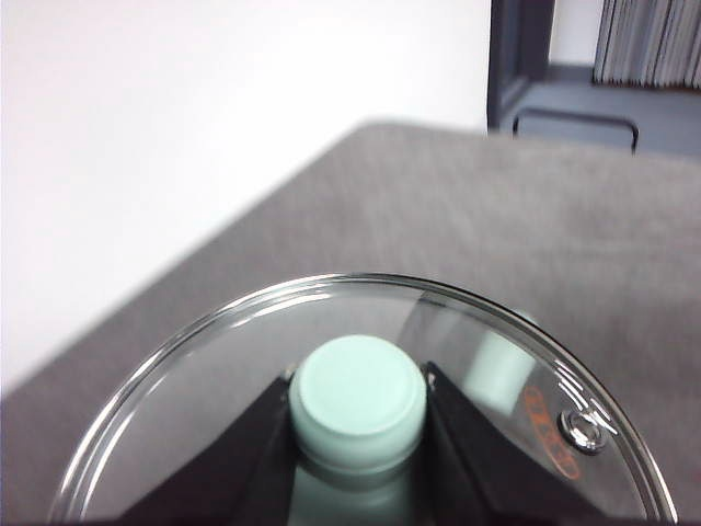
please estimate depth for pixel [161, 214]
Approximately 55.4 cm.
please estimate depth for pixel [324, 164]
Approximately 74.3 cm.
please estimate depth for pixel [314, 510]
Approximately 10.8 cm.
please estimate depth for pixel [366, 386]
Approximately 10.8 cm.
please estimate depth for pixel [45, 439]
Approximately 40.3 cm.
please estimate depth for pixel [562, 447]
Approximately 15.3 cm.
